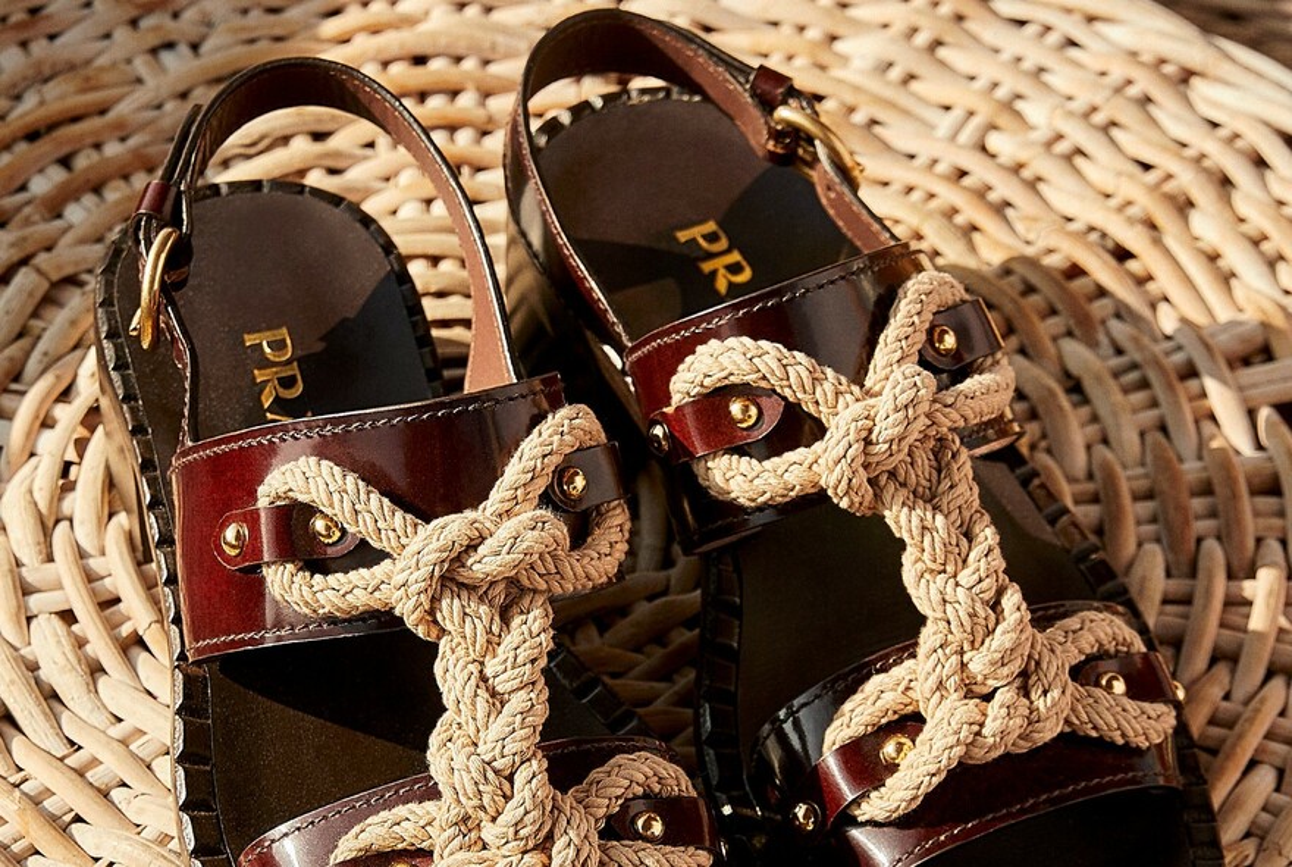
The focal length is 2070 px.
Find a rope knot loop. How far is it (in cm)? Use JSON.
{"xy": [938, 559], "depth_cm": 39.2}
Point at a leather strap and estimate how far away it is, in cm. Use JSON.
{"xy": [309, 544], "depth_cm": 38.3}
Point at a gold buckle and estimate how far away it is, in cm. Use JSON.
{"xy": [153, 287], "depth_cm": 42.5}
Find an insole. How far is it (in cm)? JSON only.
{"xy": [304, 359], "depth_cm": 46.7}
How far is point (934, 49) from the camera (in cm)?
55.8
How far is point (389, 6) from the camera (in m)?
0.57
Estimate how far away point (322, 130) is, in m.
0.55
